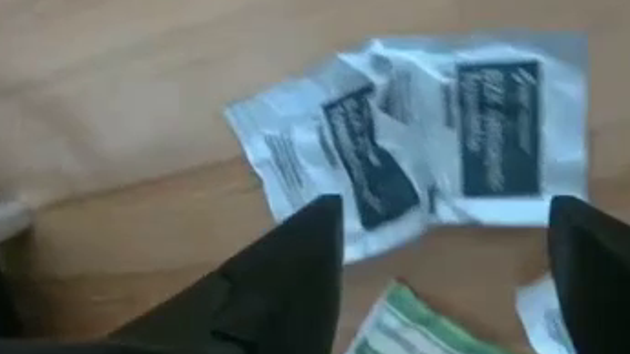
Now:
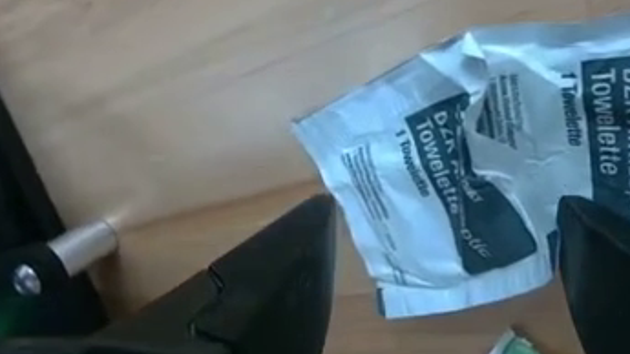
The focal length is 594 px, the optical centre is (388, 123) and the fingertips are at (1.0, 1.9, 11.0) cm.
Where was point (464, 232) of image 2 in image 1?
[367, 194]
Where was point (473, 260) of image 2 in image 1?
[370, 216]
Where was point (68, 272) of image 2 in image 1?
out of view
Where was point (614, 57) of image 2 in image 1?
[479, 63]
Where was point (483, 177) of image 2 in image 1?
[383, 148]
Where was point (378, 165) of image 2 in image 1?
[297, 143]
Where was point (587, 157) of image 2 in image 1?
[459, 136]
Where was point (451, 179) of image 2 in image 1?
[357, 153]
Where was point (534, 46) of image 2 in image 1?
[423, 52]
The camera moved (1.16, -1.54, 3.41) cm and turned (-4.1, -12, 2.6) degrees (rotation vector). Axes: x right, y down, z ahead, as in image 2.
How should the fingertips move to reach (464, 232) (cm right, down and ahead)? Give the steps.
Same point in image 1: (367, 194)
Lens distortion: small
Without the rotation = (367, 194) rotated by (4.1, 12, -2.6) degrees = (495, 150)
Parallax in y = 150 − 232 = -82 px
Pixels from centre = 150 − 123 = 27 px
Depth = (focal length × move down − pixels from centre × move ahead) / parallax = (594 × (-1.54) − 27 × 3.41) / (-82) = (-914.76 − 92.07) / (-82) = -1006.83 / (-82) = 12.3 cm
Right of the camera = (x − centre x) × depth / focal length = (464 − 388) × 12.3 / 594 = 1.6 cm
Down from the camera = (y − centre y) × depth / focal length = (232 − 123) × 12.3 / 594 = 2.3 cm
Offset = (right, down, depth) − fingertips = (1.6, 2.3, 12.3) − (1.0, 1.9, 11.0) = (0.6, 0.4, 1.3) cm
Between the fingers? maybe
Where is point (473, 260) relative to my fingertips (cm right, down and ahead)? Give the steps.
Same point in image 1: (370, 216)
Lens distortion: small
Without the rotation = (370, 216) rotated by (4.1, 12, -2.6) degrees = (499, 172)
Parallax in y = 172 − 260 = -88 px
Pixels from centre = 172 − 123 = 49 px
Depth = (focal length × move down − pixels from centre × move ahead) / parallax = (594 × (-1.54) − 49 × 3.41) / (-88) = (-914.76 − 167.09) / (-88) = -1081.85 / (-88) = 12.3 cm
Right of the camera = (x − centre x) × depth / focal length = (473 − 388) × 12.3 / 594 = 1.8 cm
Down from the camera = (y − centre y) × depth / focal length = (260 − 123) × 12.3 / 594 = 2.8 cm
Offset = (right, down, depth) − fingertips = (1.8, 2.8, 12.3) − (1.0, 1.9, 11.0) = (0.8, 0.9, 1.3) cm
Between the fingers? maybe
